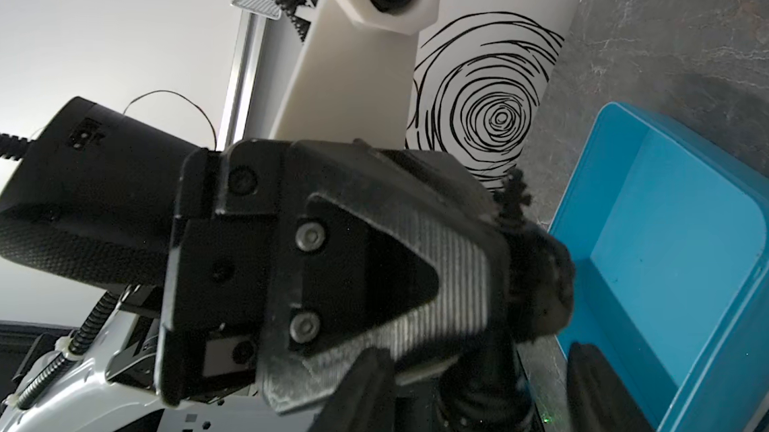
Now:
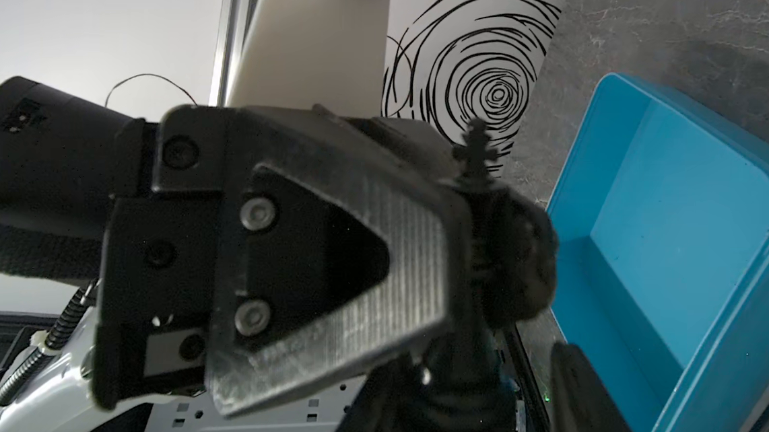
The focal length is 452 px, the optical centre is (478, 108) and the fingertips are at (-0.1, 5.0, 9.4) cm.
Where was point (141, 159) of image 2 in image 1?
[205, 184]
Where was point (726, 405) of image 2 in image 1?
[719, 423]
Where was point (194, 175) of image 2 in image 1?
[253, 201]
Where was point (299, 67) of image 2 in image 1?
[339, 103]
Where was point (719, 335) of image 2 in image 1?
[711, 355]
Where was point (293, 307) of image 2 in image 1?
[340, 319]
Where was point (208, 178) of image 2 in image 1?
[265, 203]
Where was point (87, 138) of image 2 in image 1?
[142, 156]
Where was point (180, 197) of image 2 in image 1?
[241, 219]
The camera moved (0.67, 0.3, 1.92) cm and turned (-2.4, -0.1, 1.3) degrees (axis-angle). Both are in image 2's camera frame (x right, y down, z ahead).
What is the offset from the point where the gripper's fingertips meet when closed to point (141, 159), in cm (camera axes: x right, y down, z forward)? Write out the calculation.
In image 1: (205, 184)
Lens distortion: small
Corrected for the turn = (205, 184) rotated by (2.4, 0.1, -1.3) degrees = (209, 171)
Parallax in x = 209 - 141 = 68 px
Pixels from centre = 209 - 478 = -269 px
Depth = (focal length · move right - pixels from centre · move ahead) / parallax = (452 · 0.67 - (-269) · 1.92) / 68 = (302.84 - (-516.48)) / 68 = 819.32 / 68 = 12.0 cm
Right of the camera = (x - centre x) · depth / focal length = (141 - 478) · 12.0 / 452 = -8.9 cm
Down from the camera = (y - centre y) · depth / focal length = (159 - 108) · 12.0 / 452 = 1.4 cm
Offset = (right, down, depth) - fingertips = (-8.9, 1.4, 12.0) - (-0.1, 5.0, 9.4) = (-8.8, -3.6, 2.6) cm
Would the fingertips close on that exact spot? no
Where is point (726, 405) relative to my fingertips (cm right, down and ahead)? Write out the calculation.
In image 1: (719, 423)
Lens distortion: small, but non-square pixels can throw off triangulation
Depth ≈ 25.3 cm
Right of the camera ≈ 13.9 cm
Down from the camera ≈ 15.6 cm
Offset = (right, down, depth) - fingertips = (13.9, 15.6, 25.3) - (-0.1, 5.0, 9.4) = (14.0, 10.6, 15.9) cm
Would the fingertips close on that exact spot? no
